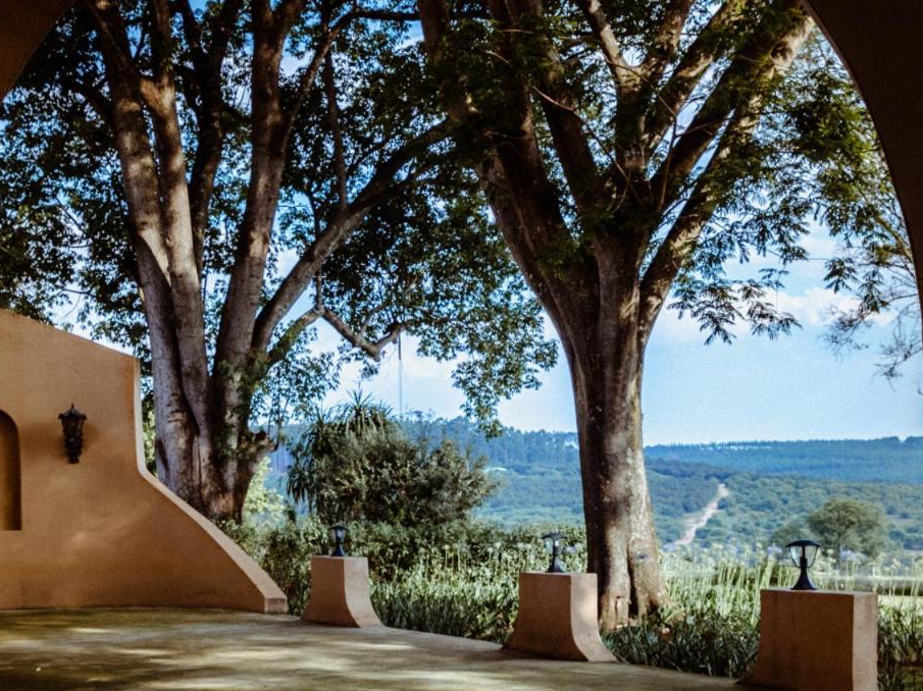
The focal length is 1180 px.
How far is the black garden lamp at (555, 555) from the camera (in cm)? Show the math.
Edge pixels: (554, 531), (554, 573)
Actual span: about 32.4 cm
Span in the image = 573 - 531 = 42 px
Depth = focal length * actual span / span in the image = 1180 * 32.4 / 42 = 910.3 cm
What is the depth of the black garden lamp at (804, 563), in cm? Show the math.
Edge pixels: (803, 539), (803, 591)
Actual span: about 32.8 cm
Span in the image = 591 - 539 = 52 px
Depth = focal length * actual span / span in the image = 1180 * 32.8 / 52 = 744.3 cm
